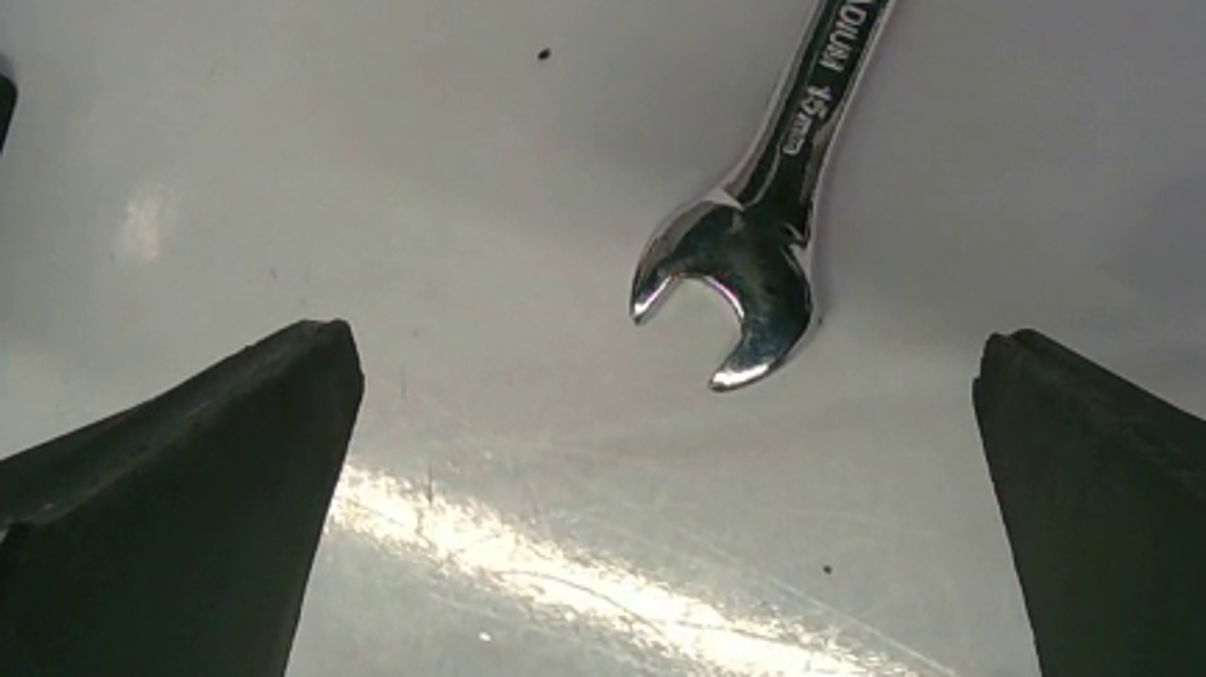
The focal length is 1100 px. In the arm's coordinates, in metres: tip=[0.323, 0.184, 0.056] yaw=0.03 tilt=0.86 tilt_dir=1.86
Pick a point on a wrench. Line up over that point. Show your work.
Wrench: at (739, 240)
Spot straight below the gripper: (725, 311)
Offset right in the image ≈ 0.002 m
Offset up in the image ≈ 0.012 m
Image right, in the arm's axes = (cos(yaw), sin(yaw)) = (cos(0.03), sin(0.03)) = (1.000, 0.030)
Image up, in the arm's axes = (-sin(yaw), cos(yaw)) = (-0.030, 1.000)
Move = offset right × image right + offset up × image up = 0.002 × (1.000, 0.030) + 0.012 × (-0.030, 1.000) = (0.002, 0.012) m
New position = tip + move = (0.323, 0.184) + (0.002, 0.012) = (0.325, 0.196) m
Distance to move = √(0.002² + 0.012²) = 0.012 m
Already lined up (within 0.02 m)? 0.012 < 0.02, so yes
